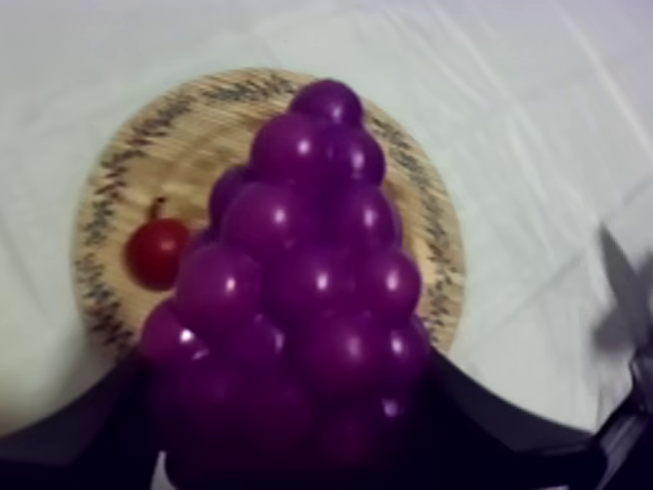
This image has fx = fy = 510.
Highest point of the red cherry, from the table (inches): 2
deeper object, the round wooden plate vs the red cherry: round wooden plate
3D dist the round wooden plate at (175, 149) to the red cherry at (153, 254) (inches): 4
